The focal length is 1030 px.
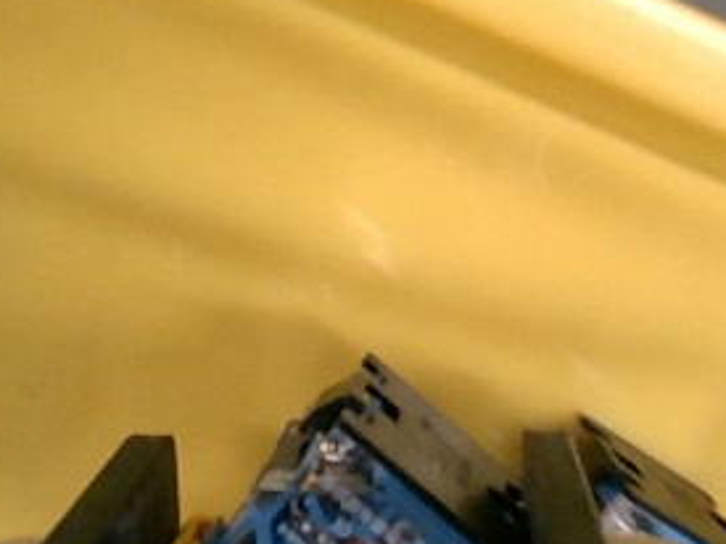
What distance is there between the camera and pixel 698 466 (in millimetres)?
200

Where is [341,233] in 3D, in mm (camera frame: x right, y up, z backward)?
(-4, 7, -180)

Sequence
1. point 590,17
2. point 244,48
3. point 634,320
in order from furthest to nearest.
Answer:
1. point 634,320
2. point 244,48
3. point 590,17

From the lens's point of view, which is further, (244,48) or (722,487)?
(722,487)

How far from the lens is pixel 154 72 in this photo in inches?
6.62

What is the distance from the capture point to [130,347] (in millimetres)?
184

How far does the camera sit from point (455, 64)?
0.169m

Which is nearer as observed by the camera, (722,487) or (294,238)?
(294,238)

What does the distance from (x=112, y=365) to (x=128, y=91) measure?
50 millimetres

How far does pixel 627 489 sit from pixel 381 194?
2.47 inches

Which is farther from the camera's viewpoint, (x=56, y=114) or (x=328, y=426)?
(x=56, y=114)

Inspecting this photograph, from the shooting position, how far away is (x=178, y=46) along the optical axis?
16.7 cm

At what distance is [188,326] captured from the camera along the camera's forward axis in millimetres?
184

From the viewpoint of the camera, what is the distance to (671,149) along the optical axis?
0.174 meters

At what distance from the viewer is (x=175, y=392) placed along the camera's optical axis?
18.8cm

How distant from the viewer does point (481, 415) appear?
0.636 ft

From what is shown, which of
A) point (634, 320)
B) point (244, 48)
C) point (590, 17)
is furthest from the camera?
point (634, 320)

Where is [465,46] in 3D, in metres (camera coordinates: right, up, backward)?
(0.017, 0.036, -0.162)

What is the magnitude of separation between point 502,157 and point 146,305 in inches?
2.65

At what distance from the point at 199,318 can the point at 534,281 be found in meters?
0.060

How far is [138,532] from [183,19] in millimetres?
79

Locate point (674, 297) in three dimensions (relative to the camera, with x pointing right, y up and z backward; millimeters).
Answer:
(57, -4, -188)
